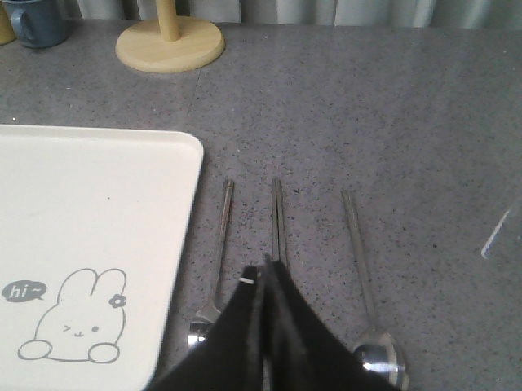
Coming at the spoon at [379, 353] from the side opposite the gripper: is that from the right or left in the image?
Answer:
right
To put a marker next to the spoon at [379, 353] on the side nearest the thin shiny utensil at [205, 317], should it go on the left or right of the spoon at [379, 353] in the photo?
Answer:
left
